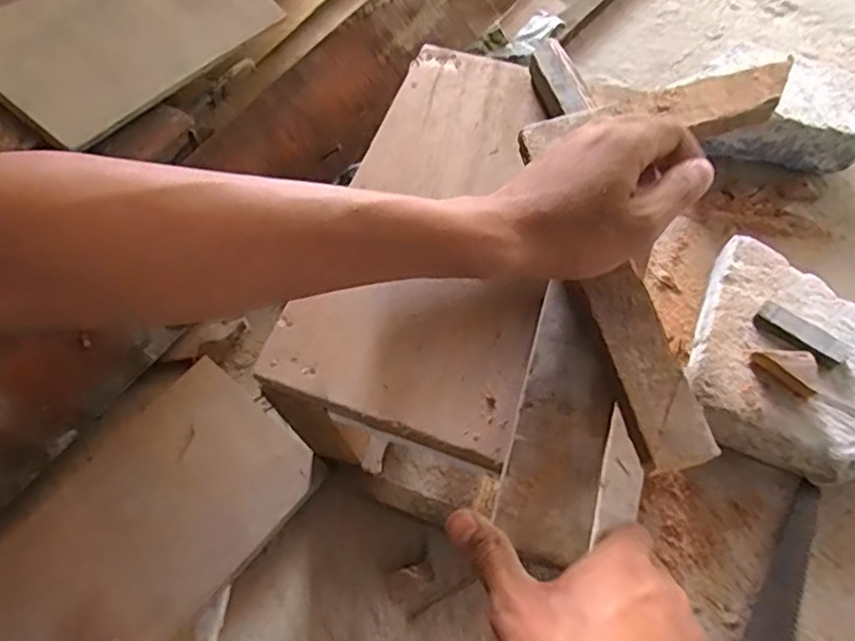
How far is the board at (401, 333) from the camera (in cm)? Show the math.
Edges: (458, 51), (363, 464)
Physical span ≈ 31.0 cm
Span in the image = √((458 − 363)² + (464 − 51)²) = 424 px
Focal length ≈ 630 px
Distance from the camera = focal length × physical span ÷ span in the image = 630 × 31.0 ÷ 424 = 46.1 cm
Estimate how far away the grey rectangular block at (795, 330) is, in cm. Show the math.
Edges: (758, 310), (845, 360)
Physical span ≈ 8.9 cm
Span in the image = √((845 − 758)² + (360 − 310)²) = 100 px
Distance from the camera = focal length × physical span ÷ span in the image = 630 × 8.9 ÷ 100 = 56.1 cm
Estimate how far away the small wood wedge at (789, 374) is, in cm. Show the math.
Edges: (756, 350), (816, 394)
Physical span ≈ 6.4 cm
Span in the image = √((816 − 756)² + (394 − 350)²) = 74 px
Distance from the camera = focal length × physical span ÷ span in the image = 630 × 6.4 ÷ 74 = 54.5 cm
